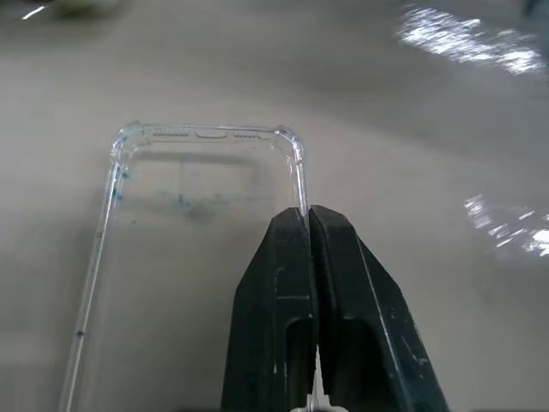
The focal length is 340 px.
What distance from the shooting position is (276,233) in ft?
0.255

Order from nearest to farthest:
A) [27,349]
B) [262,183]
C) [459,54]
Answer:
[27,349], [262,183], [459,54]

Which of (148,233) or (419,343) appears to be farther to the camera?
(148,233)

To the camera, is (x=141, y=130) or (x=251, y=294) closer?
(x=251, y=294)

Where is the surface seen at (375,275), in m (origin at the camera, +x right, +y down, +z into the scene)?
(0.020, 0.013, 0.066)

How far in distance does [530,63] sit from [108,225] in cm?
24.8

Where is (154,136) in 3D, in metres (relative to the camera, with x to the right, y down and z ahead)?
(-0.047, -0.028, 0.133)

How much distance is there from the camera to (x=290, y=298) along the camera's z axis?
0.061 meters

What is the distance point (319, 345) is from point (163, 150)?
3.81 inches

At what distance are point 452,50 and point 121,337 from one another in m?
0.221

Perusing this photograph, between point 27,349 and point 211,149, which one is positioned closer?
point 27,349

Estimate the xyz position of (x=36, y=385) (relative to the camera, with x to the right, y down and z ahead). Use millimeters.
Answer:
(-64, 48, 90)

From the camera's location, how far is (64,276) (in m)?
0.104

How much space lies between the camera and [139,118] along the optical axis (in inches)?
5.29

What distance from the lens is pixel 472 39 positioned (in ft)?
0.673

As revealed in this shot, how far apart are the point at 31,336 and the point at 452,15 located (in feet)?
0.892

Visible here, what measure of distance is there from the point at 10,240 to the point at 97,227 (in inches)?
1.03

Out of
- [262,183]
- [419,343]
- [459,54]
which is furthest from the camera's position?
[459,54]

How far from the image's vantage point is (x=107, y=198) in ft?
0.387

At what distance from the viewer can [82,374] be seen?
93 mm

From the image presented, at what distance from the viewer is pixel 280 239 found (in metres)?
0.075

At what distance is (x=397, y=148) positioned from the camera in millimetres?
147
